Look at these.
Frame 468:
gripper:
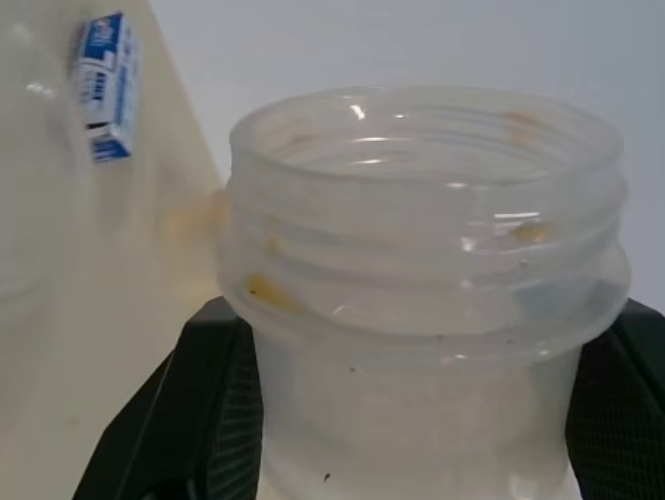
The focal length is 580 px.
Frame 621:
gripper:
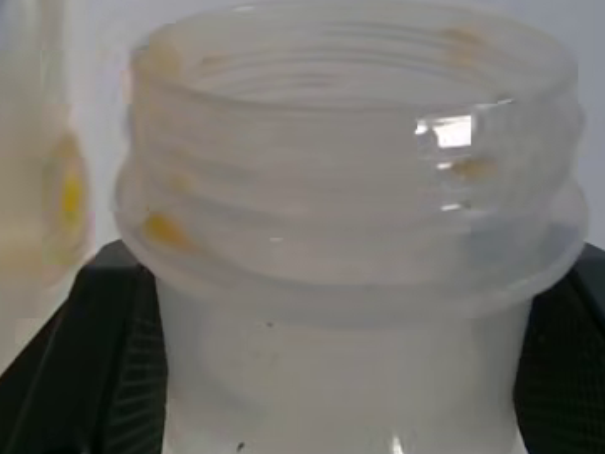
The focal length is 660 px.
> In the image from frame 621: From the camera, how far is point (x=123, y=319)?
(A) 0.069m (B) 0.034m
(A) 0.069m
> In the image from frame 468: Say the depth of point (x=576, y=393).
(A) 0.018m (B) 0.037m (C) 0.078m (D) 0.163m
(C) 0.078m
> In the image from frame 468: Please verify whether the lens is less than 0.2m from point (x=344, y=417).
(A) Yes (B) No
(A) Yes
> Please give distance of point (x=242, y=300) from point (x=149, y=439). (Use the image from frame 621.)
0.020m
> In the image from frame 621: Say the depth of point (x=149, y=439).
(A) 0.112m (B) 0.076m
(B) 0.076m
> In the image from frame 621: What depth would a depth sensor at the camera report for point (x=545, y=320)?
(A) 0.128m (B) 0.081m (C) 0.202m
(B) 0.081m
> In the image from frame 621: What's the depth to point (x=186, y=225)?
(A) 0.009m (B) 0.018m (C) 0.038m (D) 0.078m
(D) 0.078m
